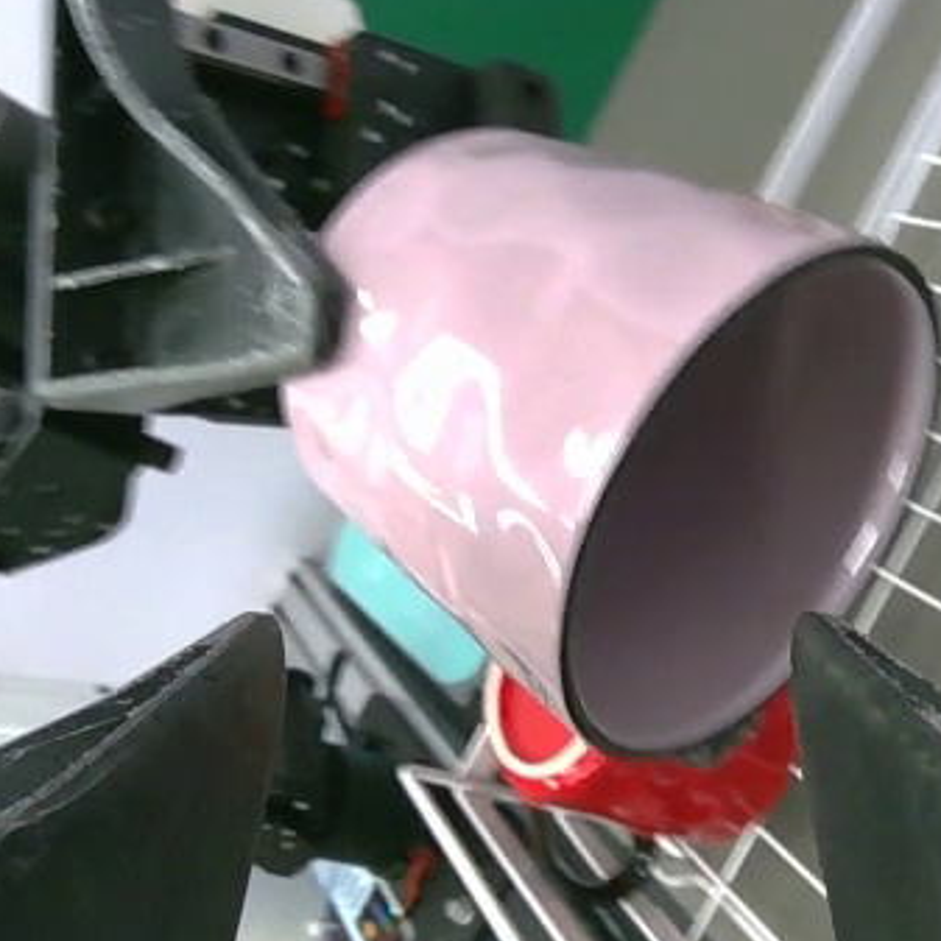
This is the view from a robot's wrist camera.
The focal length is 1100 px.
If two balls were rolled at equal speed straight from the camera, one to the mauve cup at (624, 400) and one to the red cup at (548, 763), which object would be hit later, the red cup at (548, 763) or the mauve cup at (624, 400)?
the red cup
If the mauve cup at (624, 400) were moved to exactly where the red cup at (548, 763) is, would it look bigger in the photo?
no
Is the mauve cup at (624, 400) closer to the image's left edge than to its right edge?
no
